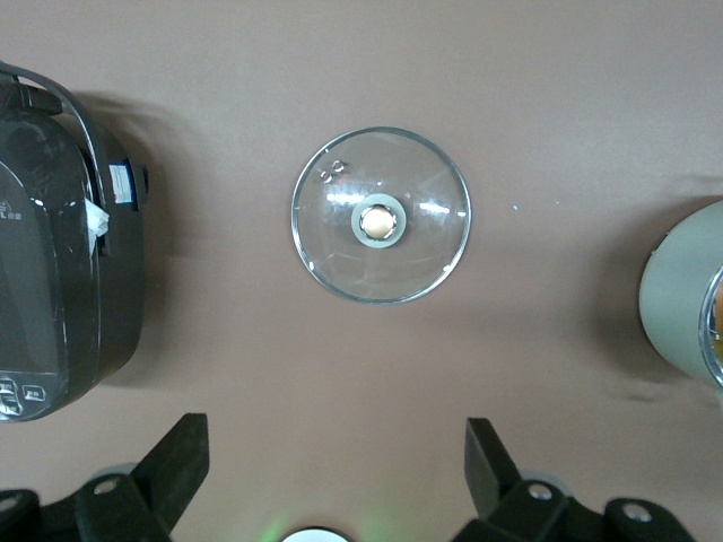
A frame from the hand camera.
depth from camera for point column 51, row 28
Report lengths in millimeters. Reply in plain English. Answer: Depth: 558 millimetres.
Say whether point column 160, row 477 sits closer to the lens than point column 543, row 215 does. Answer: yes
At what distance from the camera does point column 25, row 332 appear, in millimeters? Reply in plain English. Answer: The camera is 444 millimetres from point column 25, row 332.
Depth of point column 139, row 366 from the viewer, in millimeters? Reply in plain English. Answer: About 654 millimetres from the camera.
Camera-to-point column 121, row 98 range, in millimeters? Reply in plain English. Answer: Its depth is about 573 millimetres.
